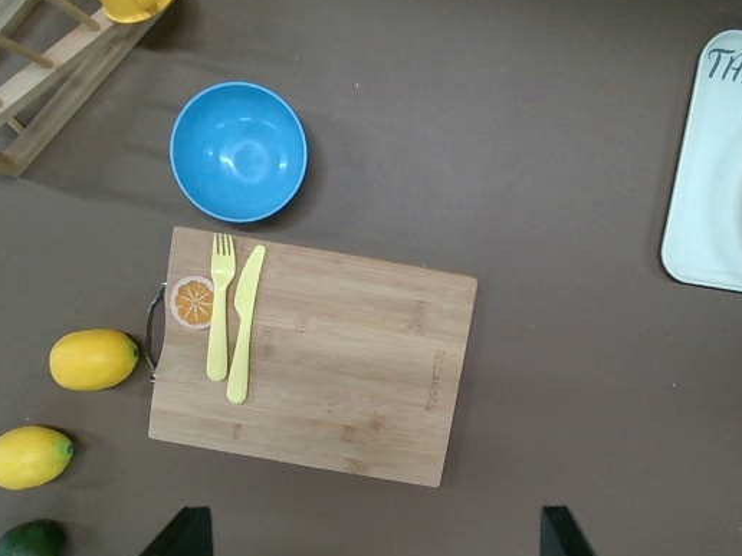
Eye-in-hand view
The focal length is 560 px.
1. distance gripper fingertips→the cutting board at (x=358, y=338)? Use millimetres. No need to be exact. Number only.
443
